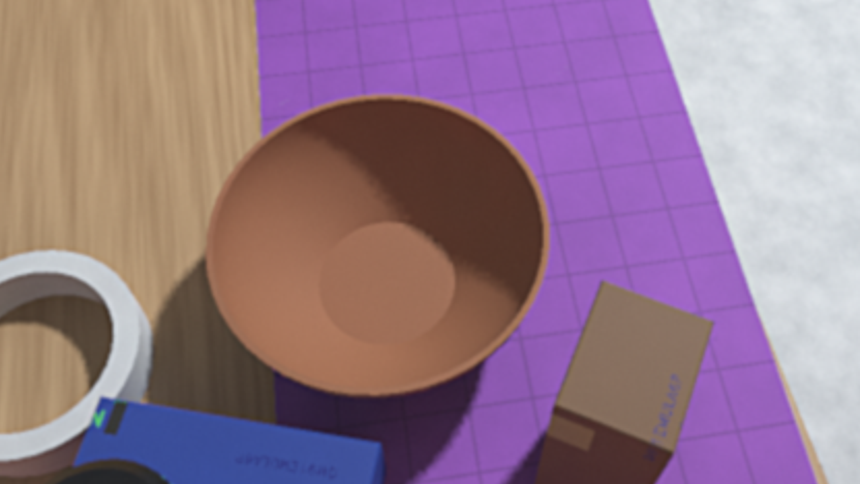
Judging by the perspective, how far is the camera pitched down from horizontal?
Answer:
61 degrees
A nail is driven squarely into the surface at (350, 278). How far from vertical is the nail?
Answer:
0 degrees
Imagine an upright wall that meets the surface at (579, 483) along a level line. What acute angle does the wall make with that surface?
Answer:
0 degrees
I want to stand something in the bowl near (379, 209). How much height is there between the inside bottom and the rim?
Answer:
51 mm
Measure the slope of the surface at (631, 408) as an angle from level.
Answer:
0 degrees
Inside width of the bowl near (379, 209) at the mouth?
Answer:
145 mm
